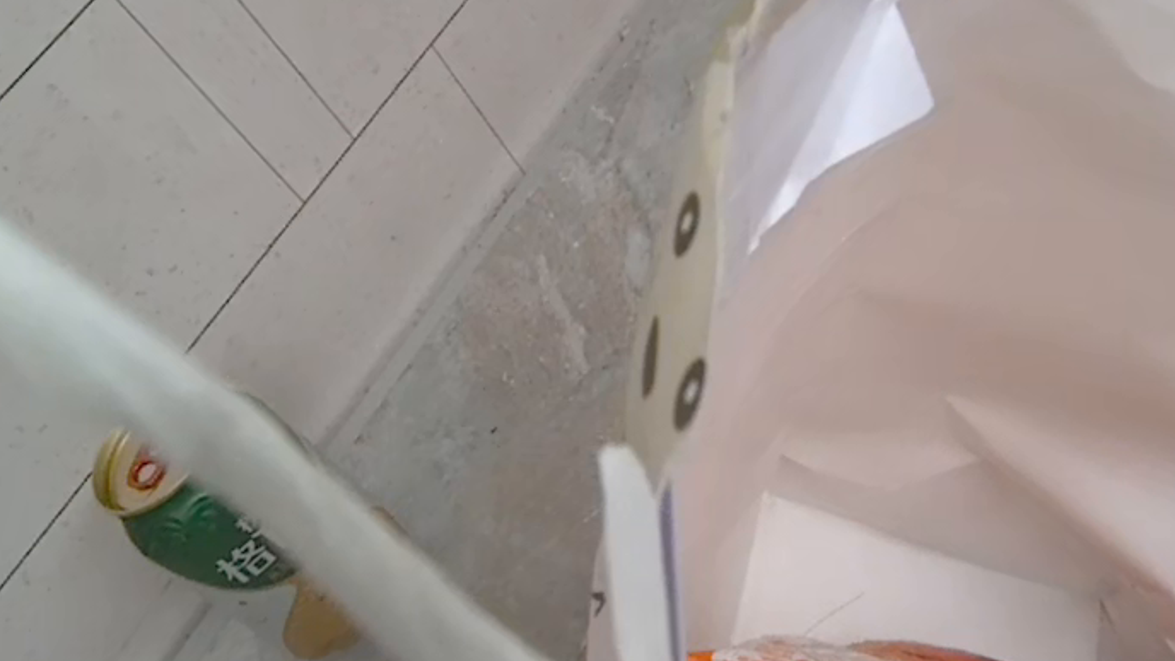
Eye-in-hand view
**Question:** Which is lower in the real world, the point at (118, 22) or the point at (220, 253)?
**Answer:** the point at (220, 253)

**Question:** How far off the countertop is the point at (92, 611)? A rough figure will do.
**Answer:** 3 cm

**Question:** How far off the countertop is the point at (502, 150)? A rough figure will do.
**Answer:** 0 cm

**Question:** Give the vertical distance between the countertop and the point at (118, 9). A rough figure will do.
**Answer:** 18 cm

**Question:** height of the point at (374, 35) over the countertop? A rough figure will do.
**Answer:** 10 cm

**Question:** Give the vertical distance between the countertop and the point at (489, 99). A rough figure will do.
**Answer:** 3 cm

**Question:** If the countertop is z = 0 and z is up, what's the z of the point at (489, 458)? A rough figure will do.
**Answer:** 0 cm

